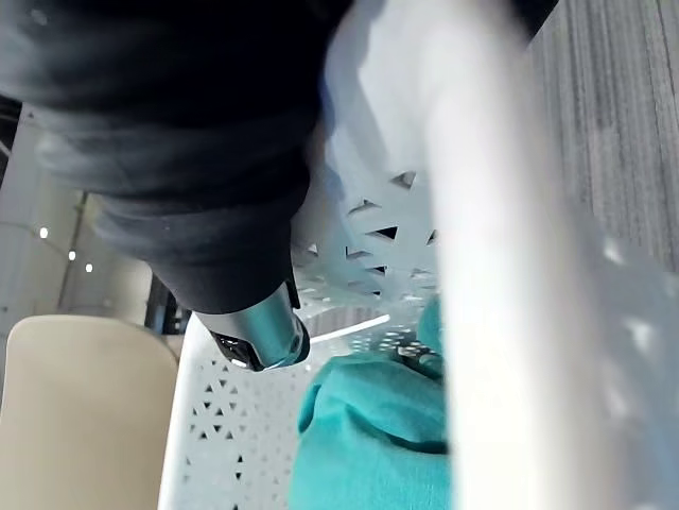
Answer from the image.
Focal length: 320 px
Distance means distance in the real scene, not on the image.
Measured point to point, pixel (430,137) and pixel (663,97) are 24.5 in apart.
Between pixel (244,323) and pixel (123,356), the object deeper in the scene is pixel (123,356).
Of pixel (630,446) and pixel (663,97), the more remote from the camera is pixel (663,97).
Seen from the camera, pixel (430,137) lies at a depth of 2.3 in.
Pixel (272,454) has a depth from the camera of 8.5 in.
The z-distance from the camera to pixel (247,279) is 2.9 in.
